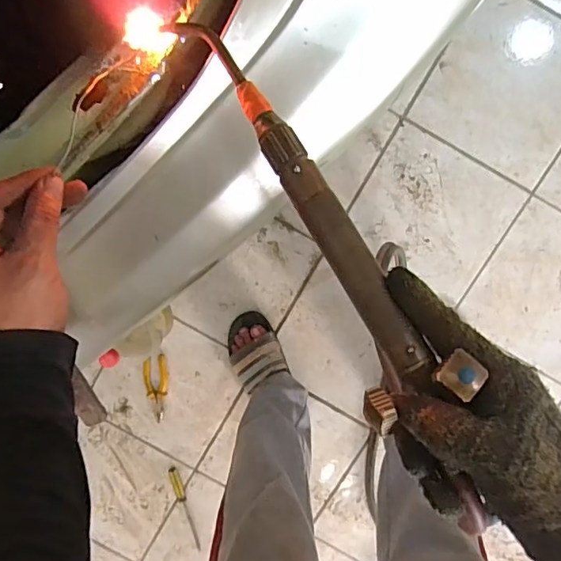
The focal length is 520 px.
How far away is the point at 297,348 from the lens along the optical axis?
1.189 meters

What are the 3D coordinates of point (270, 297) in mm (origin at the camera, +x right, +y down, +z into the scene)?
(-23, 39, 1169)

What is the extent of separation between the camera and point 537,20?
1.080m

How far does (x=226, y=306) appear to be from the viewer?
3.836 feet

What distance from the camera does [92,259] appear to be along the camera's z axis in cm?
47.5

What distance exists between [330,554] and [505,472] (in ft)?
3.767

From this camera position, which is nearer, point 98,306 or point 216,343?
point 98,306

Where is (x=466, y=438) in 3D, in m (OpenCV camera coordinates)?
(0.096, 0.082, 0.270)

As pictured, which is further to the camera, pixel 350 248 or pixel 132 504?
pixel 132 504

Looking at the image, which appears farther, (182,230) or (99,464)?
(99,464)

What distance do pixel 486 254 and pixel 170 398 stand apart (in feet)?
2.547

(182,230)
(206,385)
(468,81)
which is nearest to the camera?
(182,230)

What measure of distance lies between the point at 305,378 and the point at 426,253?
388 millimetres

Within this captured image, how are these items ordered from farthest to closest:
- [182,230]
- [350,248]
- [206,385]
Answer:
[206,385] → [182,230] → [350,248]

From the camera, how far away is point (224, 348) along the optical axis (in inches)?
46.82

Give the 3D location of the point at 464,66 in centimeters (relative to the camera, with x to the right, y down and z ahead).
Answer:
(37.9, -44.1, 108.8)

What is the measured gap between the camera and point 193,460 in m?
1.236

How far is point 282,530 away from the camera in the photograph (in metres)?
0.690

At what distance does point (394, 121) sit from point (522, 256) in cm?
40.1

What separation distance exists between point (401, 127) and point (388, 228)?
0.211m

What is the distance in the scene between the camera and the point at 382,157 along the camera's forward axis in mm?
1112

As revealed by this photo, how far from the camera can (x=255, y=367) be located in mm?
1133

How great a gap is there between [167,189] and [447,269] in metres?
0.828
